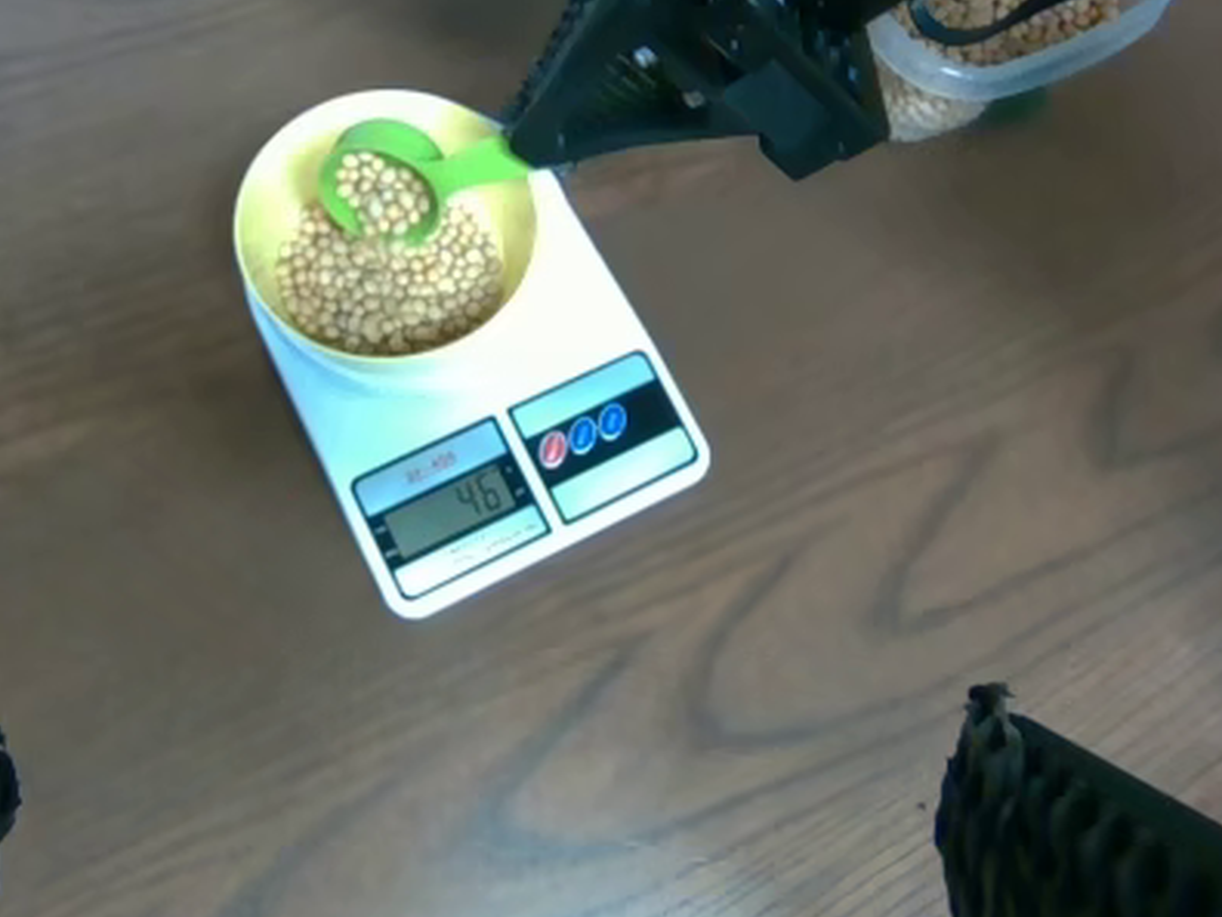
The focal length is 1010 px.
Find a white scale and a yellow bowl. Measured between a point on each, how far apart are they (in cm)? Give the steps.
White scale: pixel (489, 461), depth ~ 42.1 cm
Yellow bowl: pixel (276, 192), depth ~ 40.6 cm
Difference across the image ~ 13.9 cm
Depth difference = 42.1 - 40.6 = 1.5 cm
Total distance = sqrt(difference across the image**2 + depth difference**2) = sqrt(13.9**2 + 1.5**2) = 14.0 cm
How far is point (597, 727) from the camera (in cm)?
40.3
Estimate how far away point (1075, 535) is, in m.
0.443
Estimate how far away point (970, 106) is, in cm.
48.3
